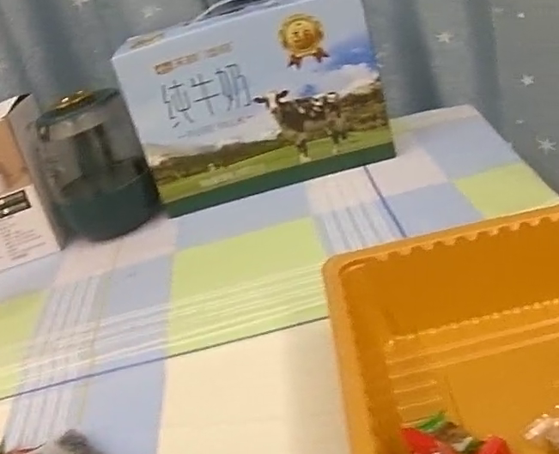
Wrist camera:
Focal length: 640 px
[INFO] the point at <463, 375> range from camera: 41.1cm
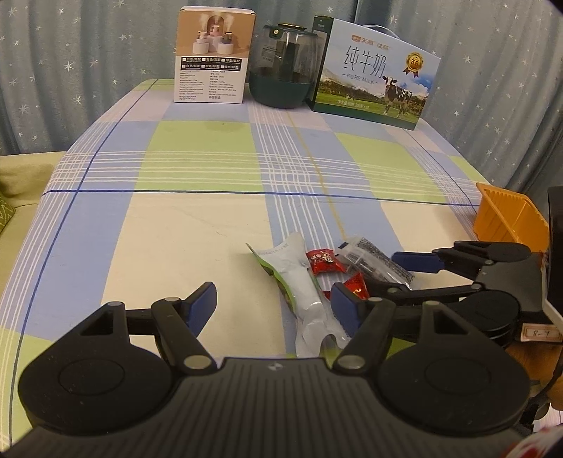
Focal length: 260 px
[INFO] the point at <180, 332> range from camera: 7.4cm
